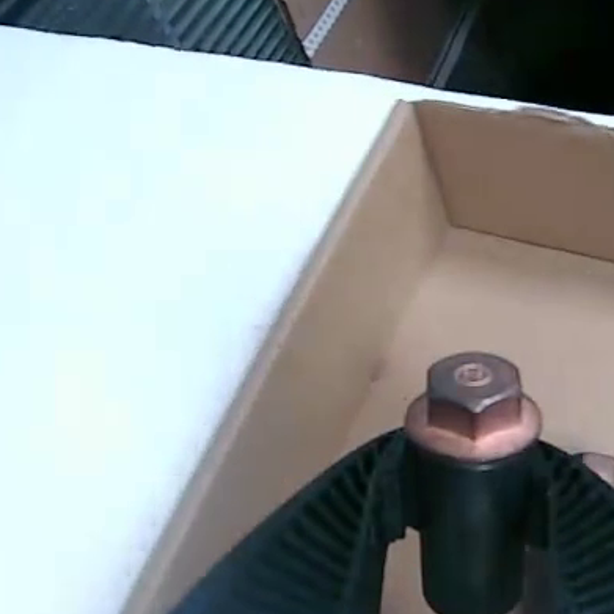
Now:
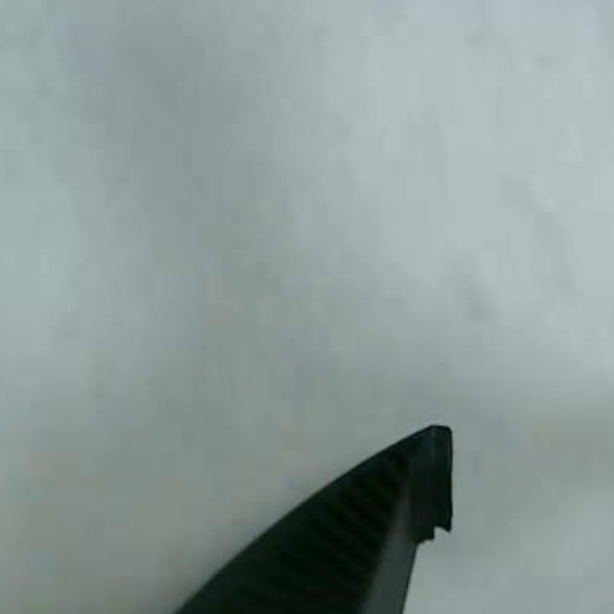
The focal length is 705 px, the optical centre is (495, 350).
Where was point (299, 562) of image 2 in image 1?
on the gripper
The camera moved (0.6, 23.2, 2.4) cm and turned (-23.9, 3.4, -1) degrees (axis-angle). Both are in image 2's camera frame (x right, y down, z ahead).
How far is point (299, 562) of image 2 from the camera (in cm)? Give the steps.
In image 1: it moves with the camera, so can't triangulate
Depth by eye ≈ 9.7 cm
